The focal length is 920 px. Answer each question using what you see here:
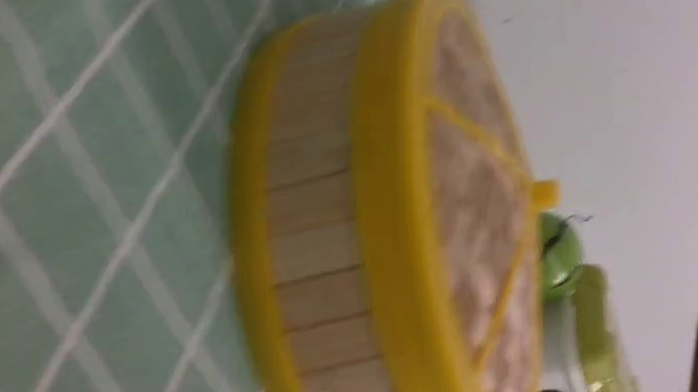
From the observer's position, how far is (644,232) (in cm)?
78.2

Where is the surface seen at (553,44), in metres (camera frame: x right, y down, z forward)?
(0.165, -0.123, 0.726)

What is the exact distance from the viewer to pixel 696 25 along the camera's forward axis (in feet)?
2.275

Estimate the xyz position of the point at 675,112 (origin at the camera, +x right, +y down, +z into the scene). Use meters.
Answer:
(0.267, -0.068, 0.729)

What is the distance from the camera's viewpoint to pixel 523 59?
0.737m

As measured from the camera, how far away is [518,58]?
0.738m

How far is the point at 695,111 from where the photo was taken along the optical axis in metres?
0.725

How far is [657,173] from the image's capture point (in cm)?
75.5

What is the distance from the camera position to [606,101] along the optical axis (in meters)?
0.738

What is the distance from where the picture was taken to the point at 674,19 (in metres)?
0.695

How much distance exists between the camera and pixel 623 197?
772mm
